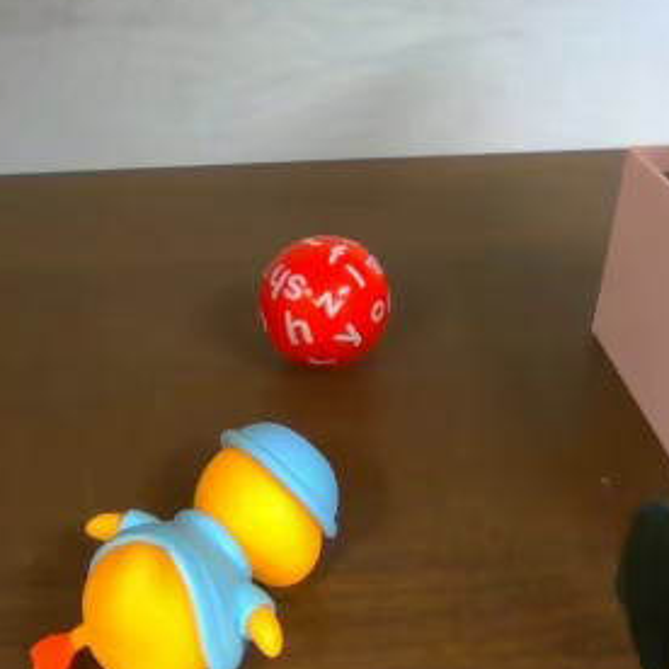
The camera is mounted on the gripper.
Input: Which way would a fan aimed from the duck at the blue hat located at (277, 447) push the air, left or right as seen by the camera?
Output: Right.
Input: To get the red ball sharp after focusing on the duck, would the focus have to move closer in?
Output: No.
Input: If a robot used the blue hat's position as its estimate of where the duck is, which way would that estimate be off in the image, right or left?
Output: Right.
